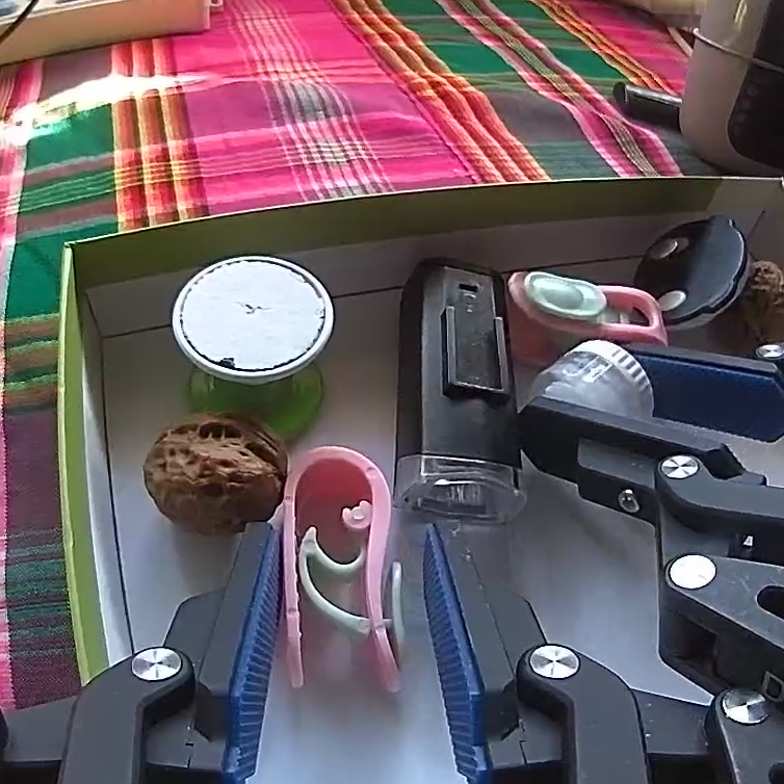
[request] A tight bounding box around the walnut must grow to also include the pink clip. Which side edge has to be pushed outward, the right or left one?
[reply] right
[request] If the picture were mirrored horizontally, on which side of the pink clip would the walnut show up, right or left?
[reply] right
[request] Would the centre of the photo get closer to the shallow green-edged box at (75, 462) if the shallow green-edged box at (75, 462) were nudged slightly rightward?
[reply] yes
